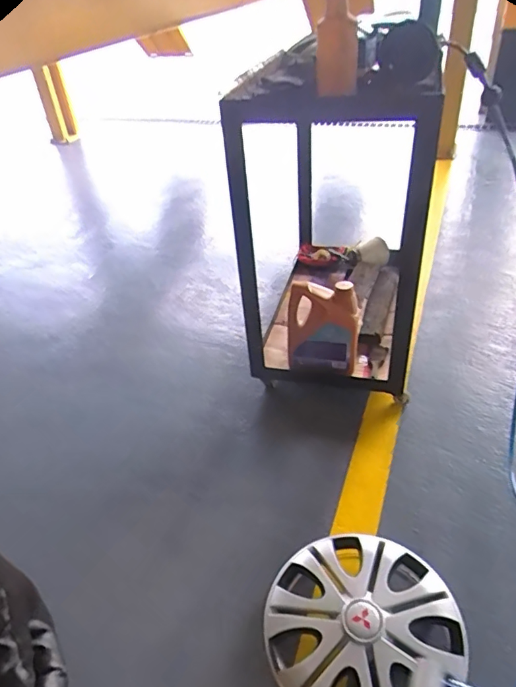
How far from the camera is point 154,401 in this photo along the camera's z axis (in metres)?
1.51

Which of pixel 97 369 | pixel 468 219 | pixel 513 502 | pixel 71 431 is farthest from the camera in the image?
pixel 468 219

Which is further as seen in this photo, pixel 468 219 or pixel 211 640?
pixel 468 219

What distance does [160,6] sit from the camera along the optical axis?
5.184 ft

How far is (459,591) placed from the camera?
1018 mm

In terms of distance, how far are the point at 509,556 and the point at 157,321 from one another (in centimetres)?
135.5

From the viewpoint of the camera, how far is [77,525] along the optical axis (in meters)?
1.18

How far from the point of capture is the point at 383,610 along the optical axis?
36.40 inches

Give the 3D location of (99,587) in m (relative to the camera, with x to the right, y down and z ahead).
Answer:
(-0.341, 0.525, 1.052)

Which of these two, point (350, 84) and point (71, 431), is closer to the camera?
point (350, 84)

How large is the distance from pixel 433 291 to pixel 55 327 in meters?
1.38

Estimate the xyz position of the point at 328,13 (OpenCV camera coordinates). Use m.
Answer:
(0.143, -0.664, 0.984)

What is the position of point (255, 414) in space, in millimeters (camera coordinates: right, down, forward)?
(-7, 200, 1378)

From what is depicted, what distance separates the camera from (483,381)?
1.38 m

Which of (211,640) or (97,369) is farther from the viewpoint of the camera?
(97,369)

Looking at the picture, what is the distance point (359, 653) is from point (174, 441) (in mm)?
707

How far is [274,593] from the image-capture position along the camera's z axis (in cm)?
99.9

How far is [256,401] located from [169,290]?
2.604 feet

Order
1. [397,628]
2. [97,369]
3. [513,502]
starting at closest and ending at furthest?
1. [397,628]
2. [513,502]
3. [97,369]

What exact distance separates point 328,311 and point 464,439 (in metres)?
0.48

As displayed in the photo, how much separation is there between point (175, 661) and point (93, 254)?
6.544ft

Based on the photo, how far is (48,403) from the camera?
1.55m

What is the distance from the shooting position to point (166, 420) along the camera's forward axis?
1.44m
